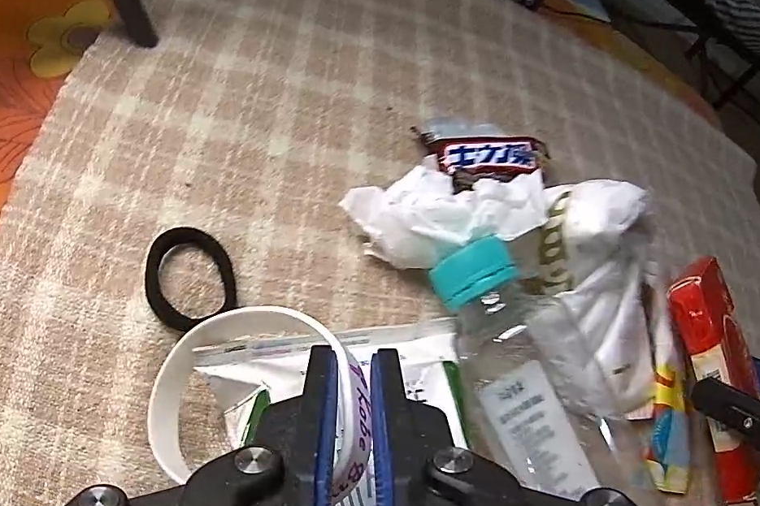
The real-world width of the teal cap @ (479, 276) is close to 2.0 cm.
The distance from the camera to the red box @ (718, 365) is 20.1 cm.
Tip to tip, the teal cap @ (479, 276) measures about 3.3 cm.
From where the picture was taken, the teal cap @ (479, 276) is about 18.3 cm away.
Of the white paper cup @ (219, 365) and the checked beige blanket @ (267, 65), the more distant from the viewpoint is the checked beige blanket.
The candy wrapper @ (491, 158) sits 25.3 cm from the camera.
